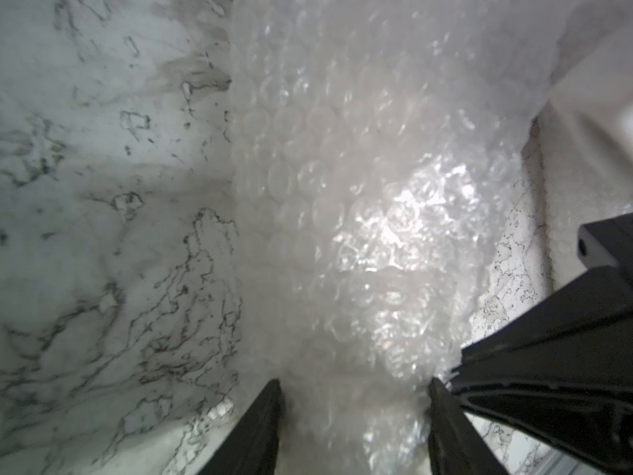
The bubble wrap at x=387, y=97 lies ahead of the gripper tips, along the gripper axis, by 0.01 m.
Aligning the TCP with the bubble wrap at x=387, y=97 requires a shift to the right.
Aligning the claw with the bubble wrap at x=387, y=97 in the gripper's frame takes 0.01 m right and 0.09 m up.
